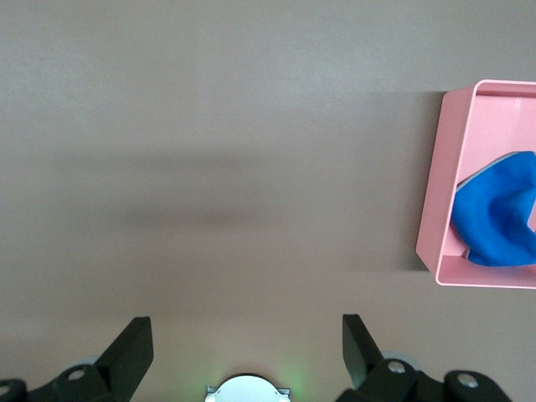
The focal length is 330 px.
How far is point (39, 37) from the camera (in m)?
0.526
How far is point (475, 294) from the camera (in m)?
0.654
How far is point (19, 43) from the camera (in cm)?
52.9
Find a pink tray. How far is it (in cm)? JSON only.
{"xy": [488, 117], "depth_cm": 55.9}
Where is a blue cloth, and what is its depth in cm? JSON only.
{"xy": [494, 201], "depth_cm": 57.9}
